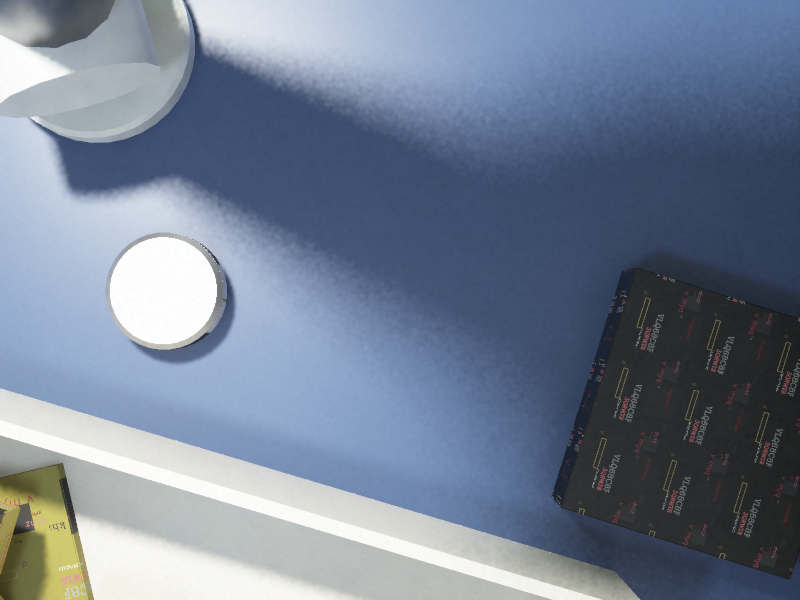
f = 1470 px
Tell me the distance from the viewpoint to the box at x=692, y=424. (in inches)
40.4 inches

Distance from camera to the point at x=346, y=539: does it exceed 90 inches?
no

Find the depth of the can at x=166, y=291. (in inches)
41.8 inches

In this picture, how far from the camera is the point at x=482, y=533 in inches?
42.6 inches

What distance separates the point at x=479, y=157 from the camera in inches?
43.2 inches

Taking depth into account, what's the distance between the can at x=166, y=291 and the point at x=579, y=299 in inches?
12.0 inches

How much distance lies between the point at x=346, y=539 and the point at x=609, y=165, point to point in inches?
13.4 inches

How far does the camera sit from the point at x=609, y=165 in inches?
43.2 inches

